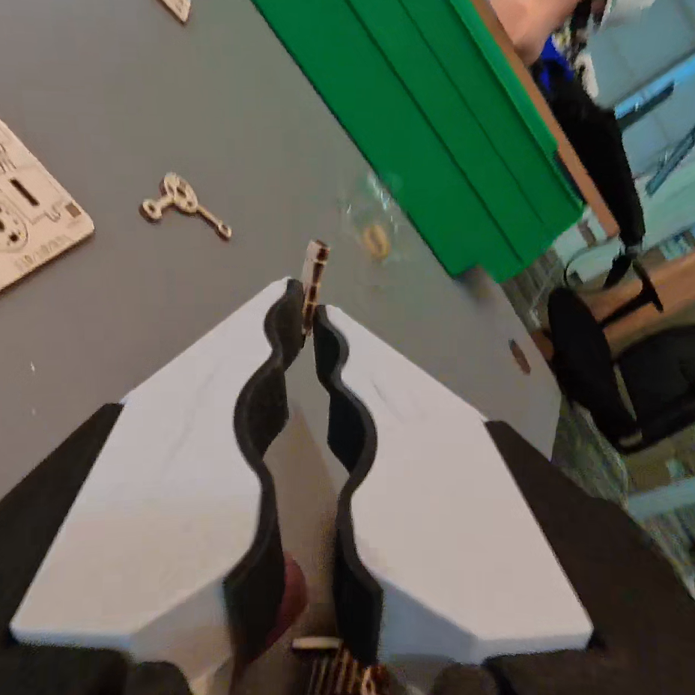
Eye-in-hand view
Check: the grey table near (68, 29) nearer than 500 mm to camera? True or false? True
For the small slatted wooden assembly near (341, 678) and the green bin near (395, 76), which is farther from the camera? The green bin
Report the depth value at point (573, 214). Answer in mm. ~408 mm
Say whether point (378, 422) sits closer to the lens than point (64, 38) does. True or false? True
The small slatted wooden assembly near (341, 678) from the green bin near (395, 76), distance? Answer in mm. ~357 mm
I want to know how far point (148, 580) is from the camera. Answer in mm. ~68 mm
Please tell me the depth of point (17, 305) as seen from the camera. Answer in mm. ~147 mm
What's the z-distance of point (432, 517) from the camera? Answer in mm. ~78 mm
